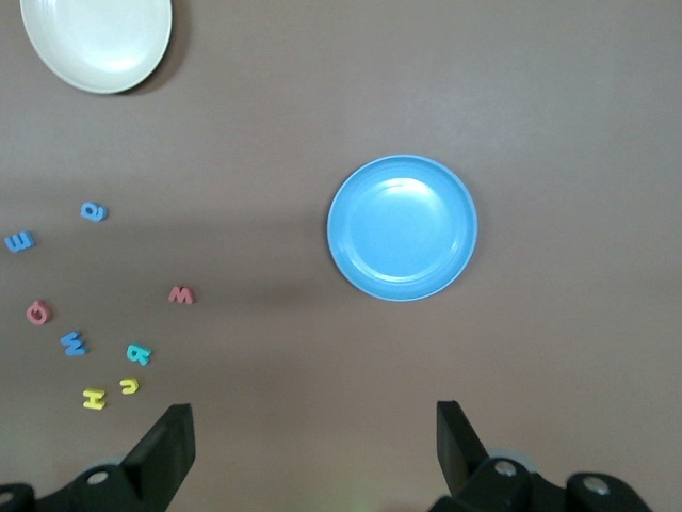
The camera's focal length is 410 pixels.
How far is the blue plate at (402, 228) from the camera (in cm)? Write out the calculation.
Physical span ≈ 20.0 cm
Edge pixels: (326, 228), (477, 228)
Apparent span = 477 - 326 = 151 px
Distance = focal length · physical span / apparent span = 410 · 20.0 / 151 = 54.3 cm
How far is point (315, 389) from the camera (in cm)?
63.6
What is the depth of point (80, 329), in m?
0.648
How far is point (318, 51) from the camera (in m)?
0.533
